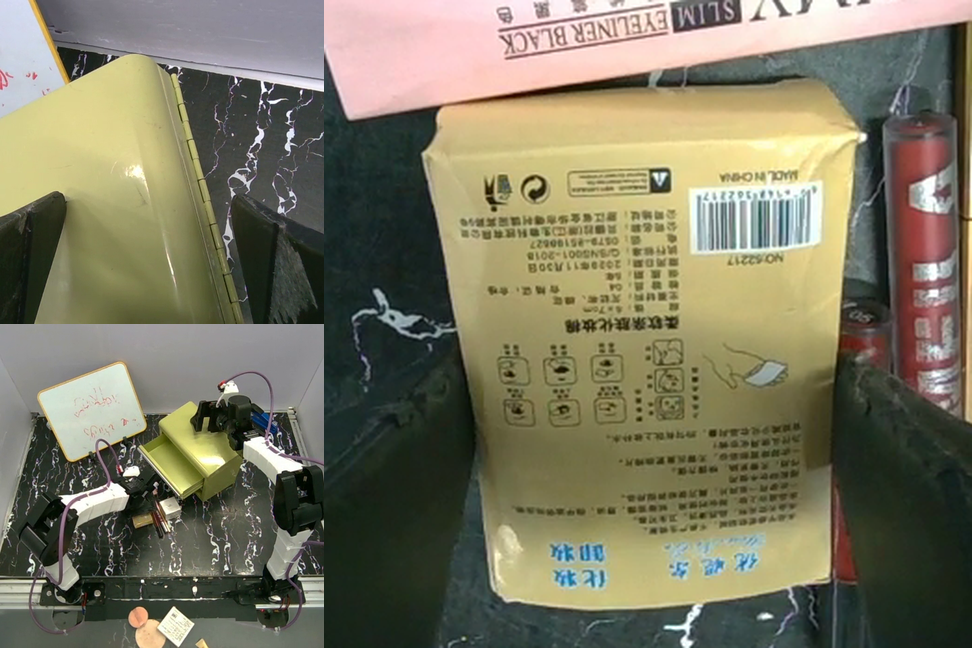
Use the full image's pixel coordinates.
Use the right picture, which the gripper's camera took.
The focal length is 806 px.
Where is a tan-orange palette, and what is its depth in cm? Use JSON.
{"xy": [651, 283], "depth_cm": 12.2}
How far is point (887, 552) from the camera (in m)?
0.11
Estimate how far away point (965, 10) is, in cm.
13.0
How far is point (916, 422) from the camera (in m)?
0.10
